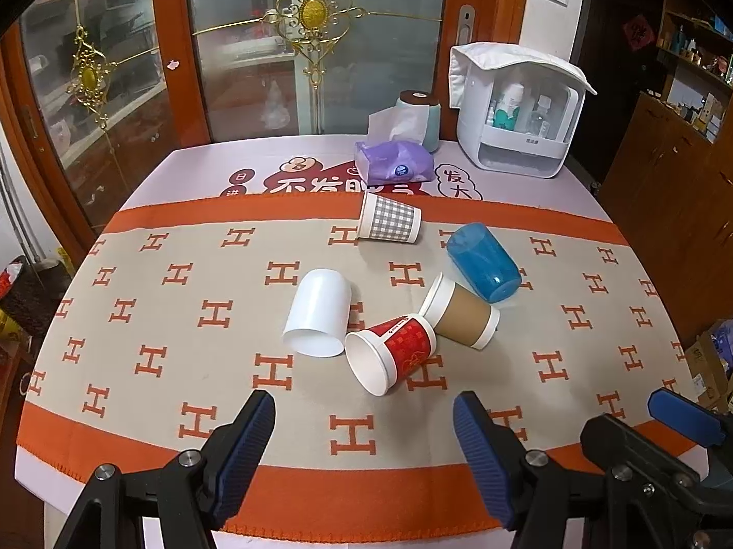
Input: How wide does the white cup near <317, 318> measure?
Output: My estimate is 6.6 centimetres.
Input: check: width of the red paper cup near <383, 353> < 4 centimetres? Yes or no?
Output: no
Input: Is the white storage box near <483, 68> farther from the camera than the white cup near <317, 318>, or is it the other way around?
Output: The white storage box lies farther out.
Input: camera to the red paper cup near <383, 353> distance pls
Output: The camera is 30.2 centimetres from the red paper cup near <383, 353>.
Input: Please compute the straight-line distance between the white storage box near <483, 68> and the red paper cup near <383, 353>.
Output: Straight line: 56.5 centimetres.
